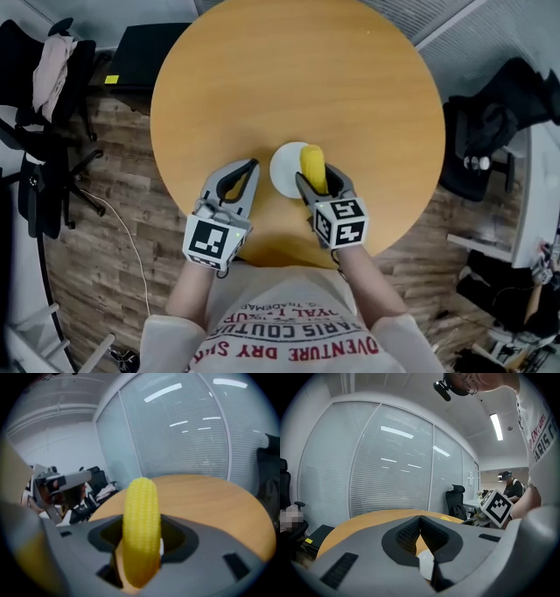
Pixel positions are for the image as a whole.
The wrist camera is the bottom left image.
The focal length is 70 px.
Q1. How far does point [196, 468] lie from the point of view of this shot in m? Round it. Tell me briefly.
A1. Looks like 0.55 m.

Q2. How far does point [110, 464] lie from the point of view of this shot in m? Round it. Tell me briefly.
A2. Looks like 1.51 m.

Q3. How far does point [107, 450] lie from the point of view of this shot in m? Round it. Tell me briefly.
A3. Looks like 1.34 m.

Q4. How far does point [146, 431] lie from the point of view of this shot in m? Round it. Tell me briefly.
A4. Looks like 0.69 m.

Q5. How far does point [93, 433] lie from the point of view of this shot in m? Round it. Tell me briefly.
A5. Looks like 1.33 m.

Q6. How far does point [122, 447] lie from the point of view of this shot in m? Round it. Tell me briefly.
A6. Looks like 1.03 m.

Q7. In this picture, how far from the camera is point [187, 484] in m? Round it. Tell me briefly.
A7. It's roughly 0.43 m from the lens.

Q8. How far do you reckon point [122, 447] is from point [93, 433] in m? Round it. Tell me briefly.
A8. 1.31 m or so.

